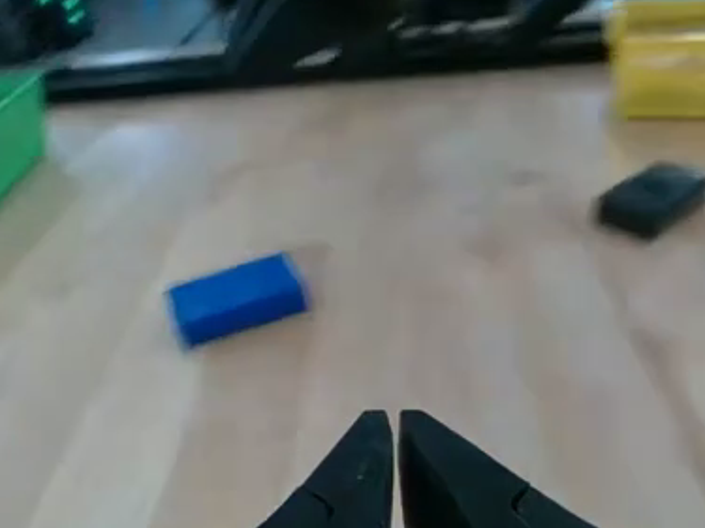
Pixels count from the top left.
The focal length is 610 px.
At what distance from the camera does the black block located at (651,198) appear? Use centimeters. No need to be exact. Reply in plain English. Answer: It's about 31 centimetres away.
length the blue block located at (237,301) please
Use centimeters. No need to be exact. Reply in plain English. Answer: About 6 centimetres, I think.
